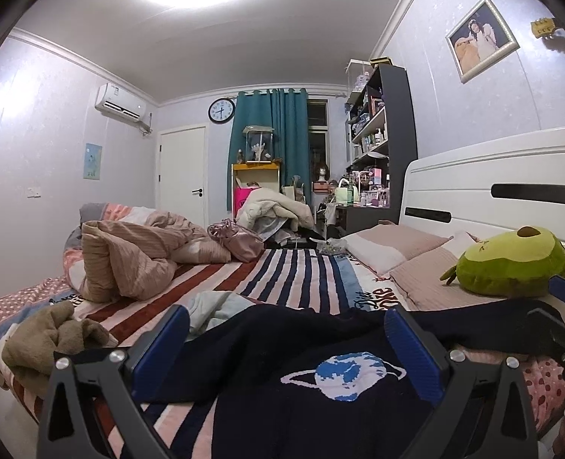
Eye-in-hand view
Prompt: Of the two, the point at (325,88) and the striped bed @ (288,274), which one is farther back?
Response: Checking the point at (325,88) against the striped bed @ (288,274), the farther from the camera turns out to be the point at (325,88).

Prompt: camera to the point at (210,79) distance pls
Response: The point at (210,79) has a depth from the camera of 2.69 m.

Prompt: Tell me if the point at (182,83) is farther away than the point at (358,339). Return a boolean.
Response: true

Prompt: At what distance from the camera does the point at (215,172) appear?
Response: The distance between the lens and the point at (215,172) is 3.22 m.

